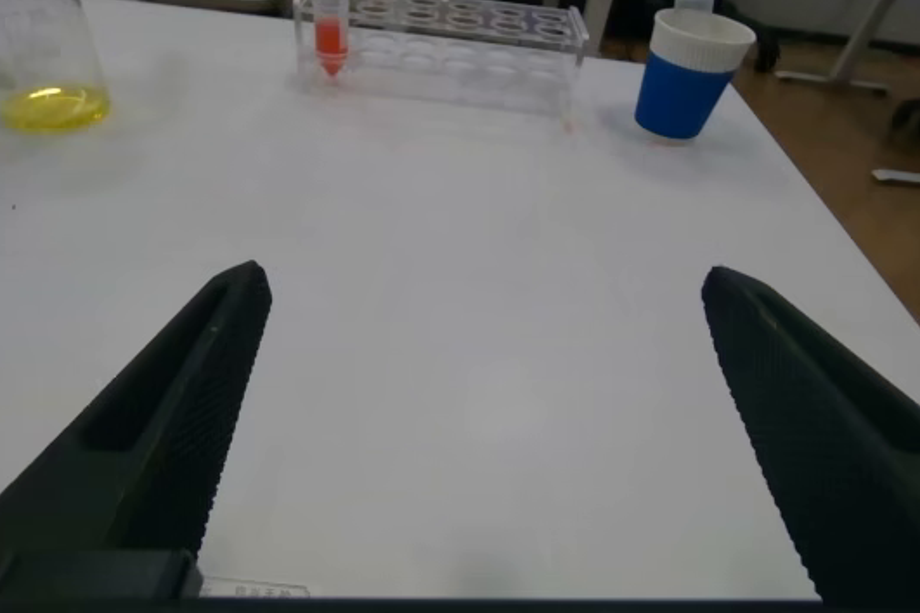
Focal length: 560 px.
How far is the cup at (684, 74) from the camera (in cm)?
43.0
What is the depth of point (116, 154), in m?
0.40
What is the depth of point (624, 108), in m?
0.54
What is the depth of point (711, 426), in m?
0.28
